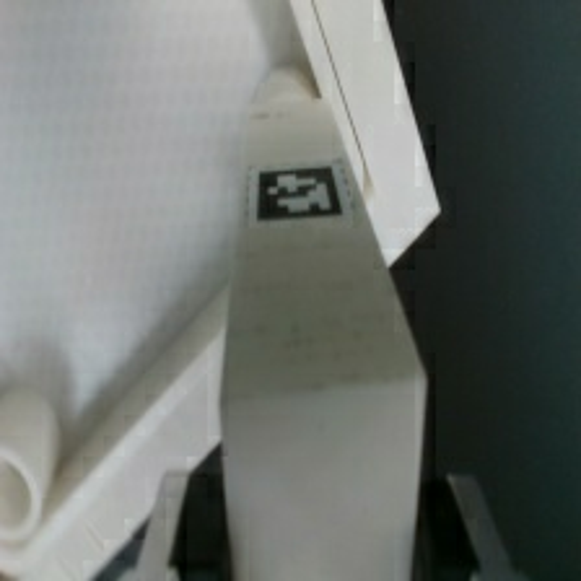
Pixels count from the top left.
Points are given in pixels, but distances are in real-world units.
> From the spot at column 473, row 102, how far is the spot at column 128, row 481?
19.1 cm
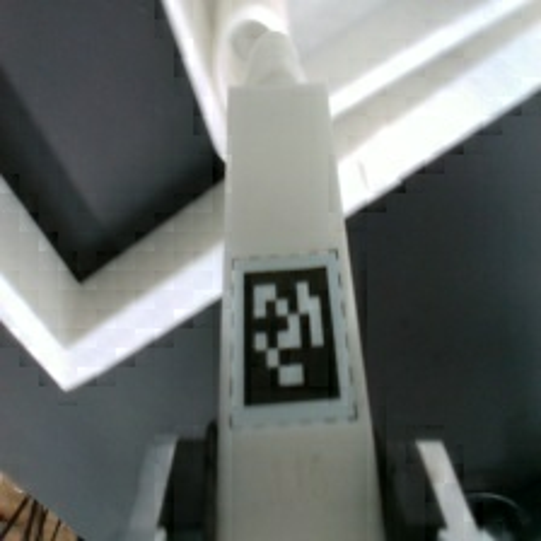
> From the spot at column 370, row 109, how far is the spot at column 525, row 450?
31.2 cm
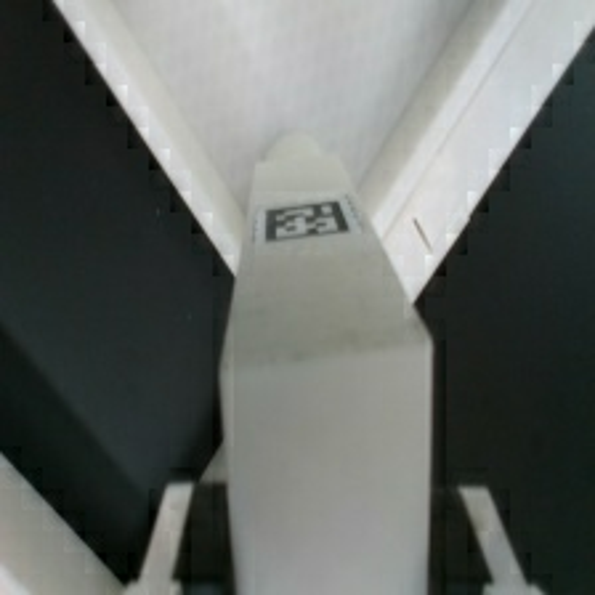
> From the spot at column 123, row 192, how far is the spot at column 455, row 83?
13.9 cm
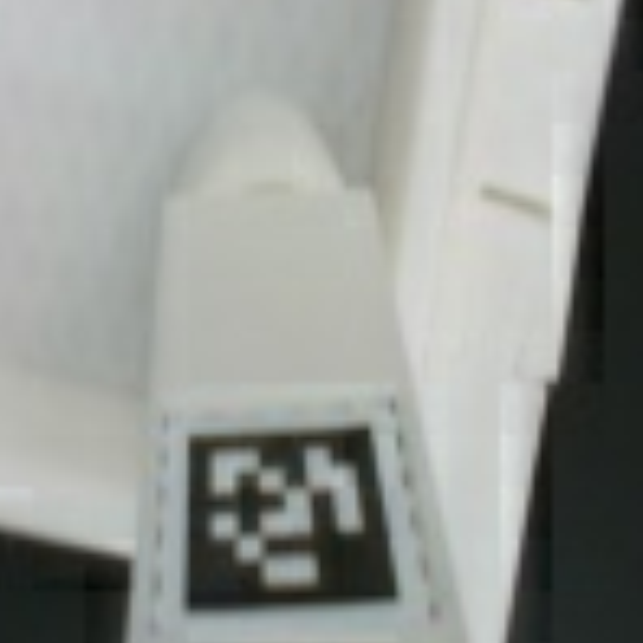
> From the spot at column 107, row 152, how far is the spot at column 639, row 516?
11.1 cm
